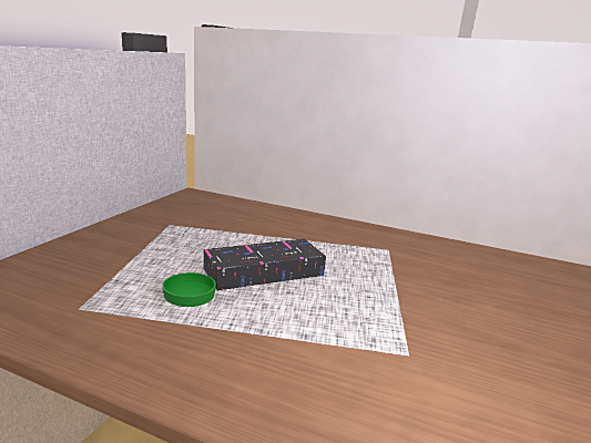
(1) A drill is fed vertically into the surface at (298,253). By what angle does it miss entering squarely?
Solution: 1 deg
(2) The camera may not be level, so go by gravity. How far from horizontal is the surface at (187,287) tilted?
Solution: 1 deg
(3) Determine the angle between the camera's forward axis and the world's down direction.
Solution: 71 deg
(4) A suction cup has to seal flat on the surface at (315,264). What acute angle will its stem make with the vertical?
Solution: 90 deg
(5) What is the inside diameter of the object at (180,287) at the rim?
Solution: 9 cm
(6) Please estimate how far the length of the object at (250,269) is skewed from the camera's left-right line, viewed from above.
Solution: 26 deg
